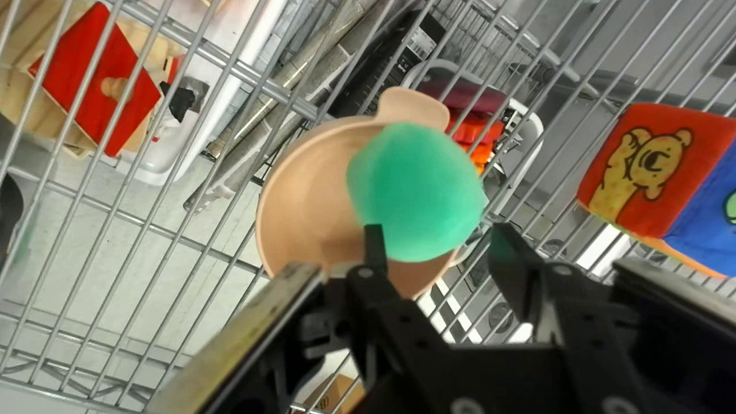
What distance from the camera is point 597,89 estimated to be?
2.633ft

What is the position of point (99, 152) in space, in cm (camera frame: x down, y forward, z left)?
(-4.9, 37.0, 23.6)

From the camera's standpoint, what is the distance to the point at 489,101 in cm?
68.1

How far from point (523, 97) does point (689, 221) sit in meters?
0.770

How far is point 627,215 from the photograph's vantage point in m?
0.262

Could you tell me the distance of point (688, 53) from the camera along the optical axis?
0.679m

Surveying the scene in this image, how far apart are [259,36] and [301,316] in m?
0.592

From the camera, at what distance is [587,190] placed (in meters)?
0.294

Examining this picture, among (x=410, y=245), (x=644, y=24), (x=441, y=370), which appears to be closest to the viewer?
(x=441, y=370)

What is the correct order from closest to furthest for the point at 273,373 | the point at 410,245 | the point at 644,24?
the point at 273,373, the point at 410,245, the point at 644,24

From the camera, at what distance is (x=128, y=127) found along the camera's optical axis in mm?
431

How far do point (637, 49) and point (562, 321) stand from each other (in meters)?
0.827

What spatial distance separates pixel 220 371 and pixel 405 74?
721 millimetres

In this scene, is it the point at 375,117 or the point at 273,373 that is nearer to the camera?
the point at 273,373

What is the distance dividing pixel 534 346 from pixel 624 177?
0.217 meters

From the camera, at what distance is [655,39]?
755 mm

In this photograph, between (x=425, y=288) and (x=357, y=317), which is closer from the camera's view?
(x=357, y=317)

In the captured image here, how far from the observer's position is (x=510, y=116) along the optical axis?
748 mm

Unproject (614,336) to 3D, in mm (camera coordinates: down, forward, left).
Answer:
(27, 90, -53)

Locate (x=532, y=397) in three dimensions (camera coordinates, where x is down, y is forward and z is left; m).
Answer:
(0.037, 0.082, -0.032)

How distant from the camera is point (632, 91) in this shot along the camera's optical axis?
71.3cm

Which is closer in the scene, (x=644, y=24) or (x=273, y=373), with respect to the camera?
(x=273, y=373)

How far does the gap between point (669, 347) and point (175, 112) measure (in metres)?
0.572
